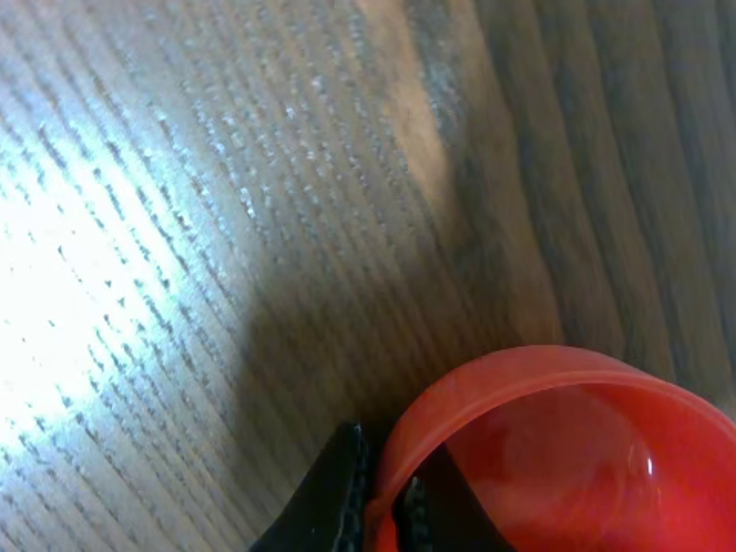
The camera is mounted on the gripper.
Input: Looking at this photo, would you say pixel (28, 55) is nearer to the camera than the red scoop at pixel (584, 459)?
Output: Yep
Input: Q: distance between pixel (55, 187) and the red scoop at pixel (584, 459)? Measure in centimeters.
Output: 10.9 centimeters
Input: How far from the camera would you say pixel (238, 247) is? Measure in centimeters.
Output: 8.5 centimeters
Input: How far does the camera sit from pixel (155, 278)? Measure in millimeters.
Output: 84 millimeters
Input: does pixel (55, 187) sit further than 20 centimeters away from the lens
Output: Nope
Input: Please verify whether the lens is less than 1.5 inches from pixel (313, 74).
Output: Nope
